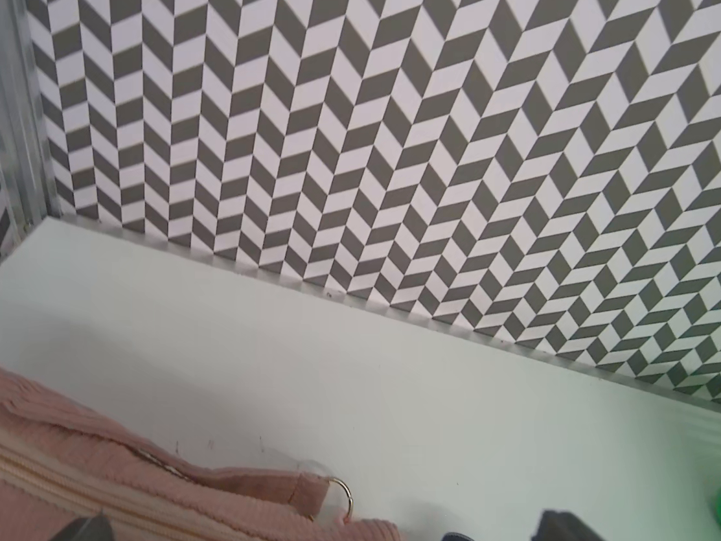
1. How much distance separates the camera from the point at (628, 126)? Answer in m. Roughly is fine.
0.37 m
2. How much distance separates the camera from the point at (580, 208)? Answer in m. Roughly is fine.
0.42 m
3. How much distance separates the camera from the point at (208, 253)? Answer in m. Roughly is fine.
0.45 m
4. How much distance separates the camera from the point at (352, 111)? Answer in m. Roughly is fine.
0.36 m
